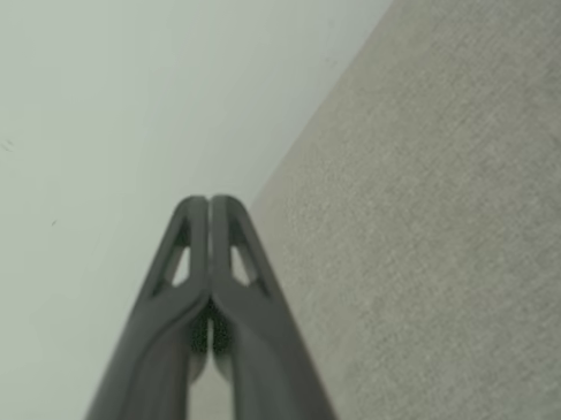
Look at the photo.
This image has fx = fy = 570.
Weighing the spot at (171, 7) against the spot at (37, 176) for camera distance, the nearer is the spot at (171, 7).
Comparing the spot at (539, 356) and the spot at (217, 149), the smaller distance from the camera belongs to the spot at (539, 356).
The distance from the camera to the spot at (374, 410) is 25.4 cm.
